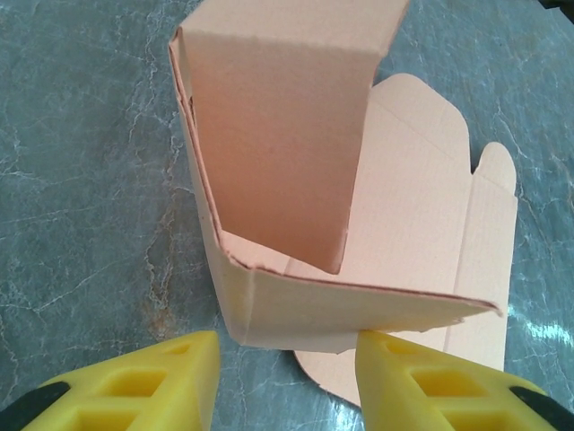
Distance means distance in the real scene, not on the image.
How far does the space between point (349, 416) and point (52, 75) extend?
0.673ft

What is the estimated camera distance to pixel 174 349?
79mm

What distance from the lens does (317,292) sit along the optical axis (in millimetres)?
68

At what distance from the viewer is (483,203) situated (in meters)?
0.244

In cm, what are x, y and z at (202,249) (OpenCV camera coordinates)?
(-3.6, 1.5, 15.9)

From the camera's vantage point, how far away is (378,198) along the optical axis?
0.674 feet

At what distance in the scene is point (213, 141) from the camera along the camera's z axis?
0.244 ft

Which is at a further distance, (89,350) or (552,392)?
(552,392)

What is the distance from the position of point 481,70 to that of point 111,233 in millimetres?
336

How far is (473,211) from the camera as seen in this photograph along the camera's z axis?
0.776 feet

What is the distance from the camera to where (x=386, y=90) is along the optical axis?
0.235 m

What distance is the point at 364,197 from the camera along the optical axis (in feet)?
0.666

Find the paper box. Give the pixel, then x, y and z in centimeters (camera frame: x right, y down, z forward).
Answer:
(279,162), at (-0.1, -1.1, 7.2)

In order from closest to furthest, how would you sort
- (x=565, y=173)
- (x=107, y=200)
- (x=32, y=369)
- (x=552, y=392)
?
(x=32, y=369) < (x=107, y=200) < (x=552, y=392) < (x=565, y=173)

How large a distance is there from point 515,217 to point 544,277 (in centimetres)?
4.7

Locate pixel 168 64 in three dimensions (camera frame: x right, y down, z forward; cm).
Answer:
(-6.0, -8.0, 18.5)

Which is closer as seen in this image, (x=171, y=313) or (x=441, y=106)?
(x=171, y=313)

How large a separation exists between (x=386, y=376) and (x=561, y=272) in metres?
0.272
